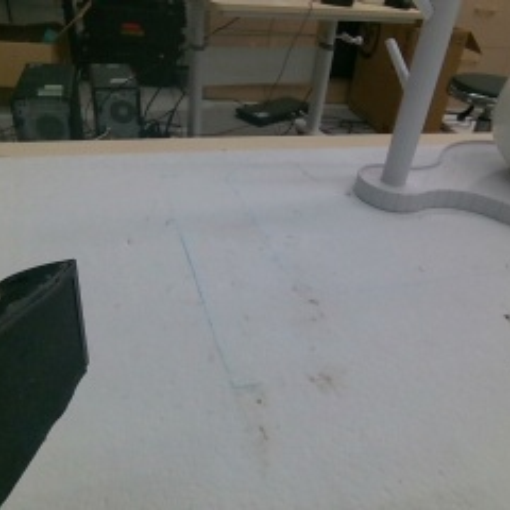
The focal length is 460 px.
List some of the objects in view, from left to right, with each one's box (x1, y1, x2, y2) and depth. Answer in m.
1. black speaker: [11, 64, 83, 140]; 1.347 m
2. black speaker: [89, 64, 142, 138]; 1.535 m
3. black power adapter: [236, 98, 308, 128]; 2.393 m
4. cardboard box: [348, 23, 480, 134]; 2.434 m
5. black stool: [448, 72, 506, 132]; 1.541 m

